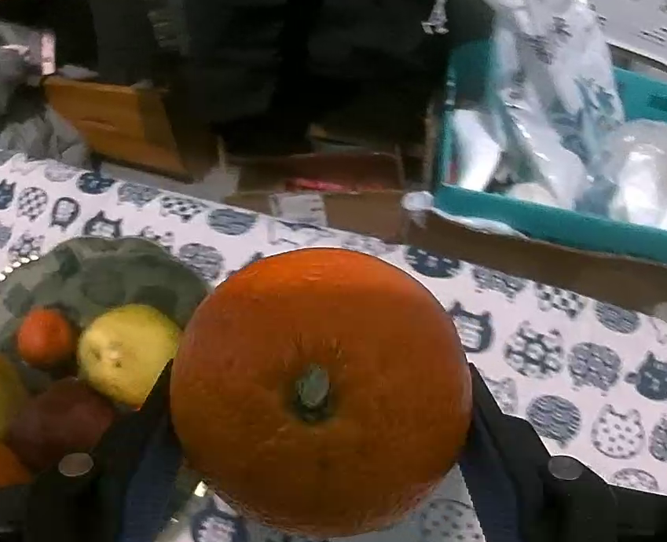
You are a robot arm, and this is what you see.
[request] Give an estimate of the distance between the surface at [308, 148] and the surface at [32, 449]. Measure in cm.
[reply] Approx. 69.0 centimetres
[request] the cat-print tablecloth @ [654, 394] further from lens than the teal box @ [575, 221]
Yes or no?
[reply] No
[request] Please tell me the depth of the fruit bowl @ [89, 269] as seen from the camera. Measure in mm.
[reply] Approx. 366 millimetres
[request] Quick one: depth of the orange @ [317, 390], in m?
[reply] Approx. 0.076 metres
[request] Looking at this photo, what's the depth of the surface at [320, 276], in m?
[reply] Approx. 0.090 metres
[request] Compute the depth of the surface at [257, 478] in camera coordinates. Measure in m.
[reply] Approx. 0.080 metres
